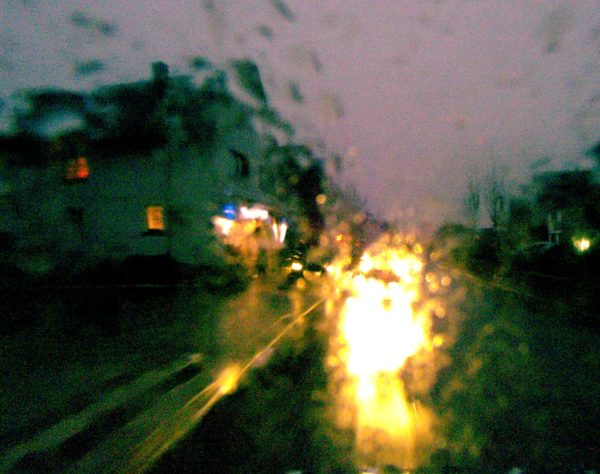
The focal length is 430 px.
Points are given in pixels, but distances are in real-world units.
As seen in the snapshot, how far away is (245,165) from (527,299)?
14.1 meters

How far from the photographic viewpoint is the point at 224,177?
18725 mm

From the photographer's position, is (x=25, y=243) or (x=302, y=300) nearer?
(x=302, y=300)

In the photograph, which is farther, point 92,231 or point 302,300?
point 92,231

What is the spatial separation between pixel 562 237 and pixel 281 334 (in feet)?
170

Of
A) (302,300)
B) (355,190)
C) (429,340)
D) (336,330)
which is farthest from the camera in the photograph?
(355,190)

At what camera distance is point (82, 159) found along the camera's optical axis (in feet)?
69.8

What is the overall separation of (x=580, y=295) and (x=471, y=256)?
17.4 m

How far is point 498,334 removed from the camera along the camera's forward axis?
8.09 metres

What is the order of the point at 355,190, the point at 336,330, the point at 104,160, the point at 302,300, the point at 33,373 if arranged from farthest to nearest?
the point at 355,190
the point at 104,160
the point at 302,300
the point at 336,330
the point at 33,373

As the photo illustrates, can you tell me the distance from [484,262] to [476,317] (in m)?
13.1

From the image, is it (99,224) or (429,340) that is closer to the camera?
(429,340)

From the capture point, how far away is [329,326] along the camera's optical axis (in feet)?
31.4

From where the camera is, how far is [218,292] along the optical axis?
17894 millimetres

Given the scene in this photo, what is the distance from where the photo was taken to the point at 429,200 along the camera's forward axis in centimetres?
5276

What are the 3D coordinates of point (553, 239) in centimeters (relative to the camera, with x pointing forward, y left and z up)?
(5210, -3404, -32)

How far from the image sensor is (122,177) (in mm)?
20210

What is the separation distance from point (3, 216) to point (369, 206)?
30.1 meters

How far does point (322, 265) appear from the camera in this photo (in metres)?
18.8

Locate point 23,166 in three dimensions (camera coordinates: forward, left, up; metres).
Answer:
(22.39, 12.38, 3.18)

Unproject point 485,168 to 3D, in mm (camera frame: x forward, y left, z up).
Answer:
(22419, -10372, 3825)

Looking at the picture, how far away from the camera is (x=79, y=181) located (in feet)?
70.0

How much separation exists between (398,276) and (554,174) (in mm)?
56723
